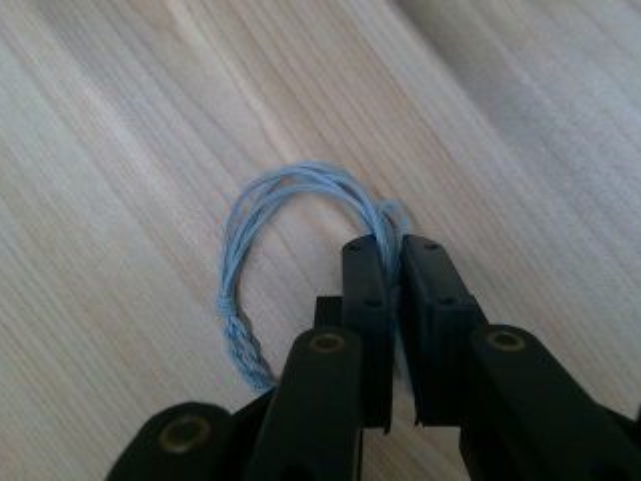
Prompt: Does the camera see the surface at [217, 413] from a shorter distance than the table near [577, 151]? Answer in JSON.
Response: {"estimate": true}

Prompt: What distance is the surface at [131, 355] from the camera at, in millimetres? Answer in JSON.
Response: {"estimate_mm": 123}

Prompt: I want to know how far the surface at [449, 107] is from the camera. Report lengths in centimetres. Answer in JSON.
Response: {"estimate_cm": 10.7}

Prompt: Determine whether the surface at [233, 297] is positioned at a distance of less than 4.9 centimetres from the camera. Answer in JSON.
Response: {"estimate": false}

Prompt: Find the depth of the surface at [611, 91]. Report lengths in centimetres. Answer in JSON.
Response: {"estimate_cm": 10.1}

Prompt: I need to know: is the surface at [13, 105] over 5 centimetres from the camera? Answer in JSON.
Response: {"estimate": true}

